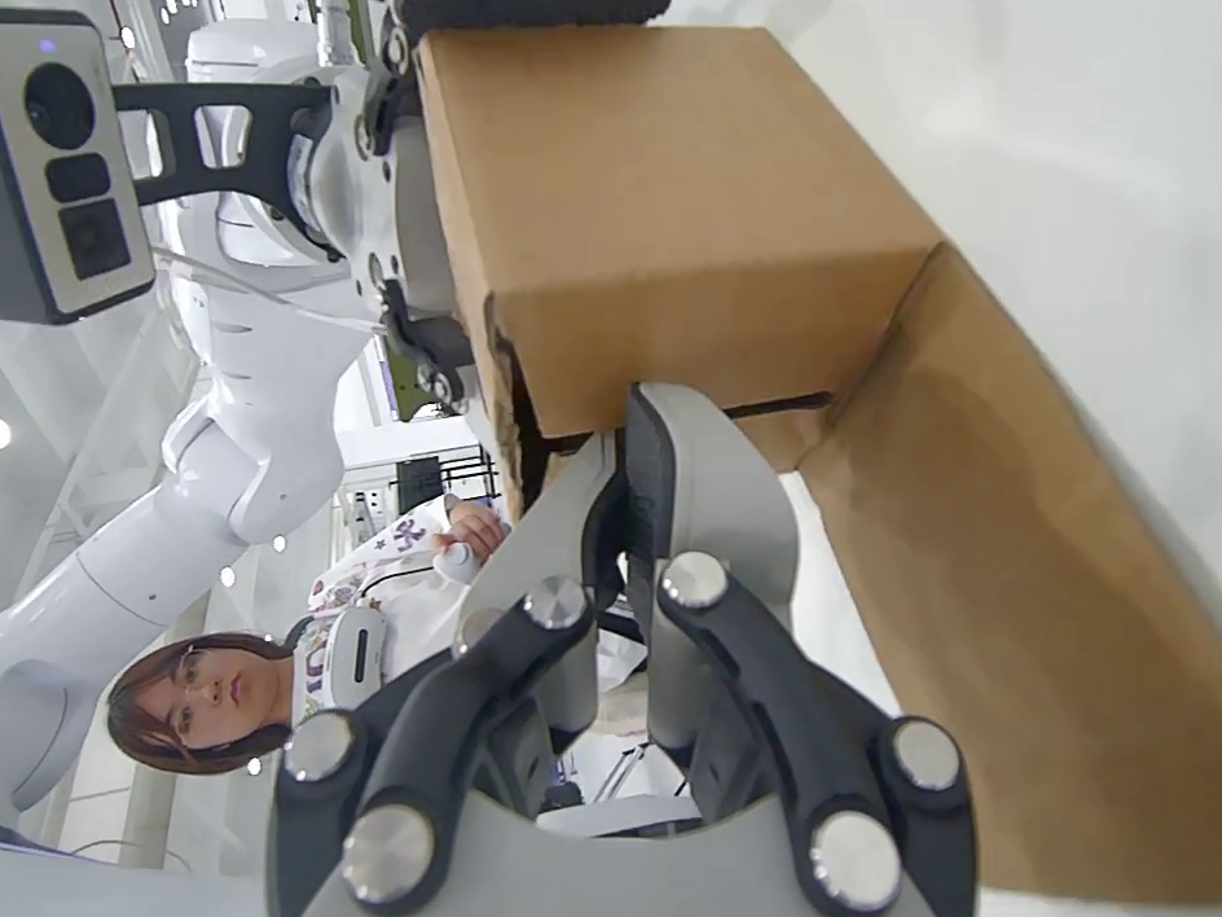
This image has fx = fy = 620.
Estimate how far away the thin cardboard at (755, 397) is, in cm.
11.3
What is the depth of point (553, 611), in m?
0.082
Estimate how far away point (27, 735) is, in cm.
41.3
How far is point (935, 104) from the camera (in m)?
0.104
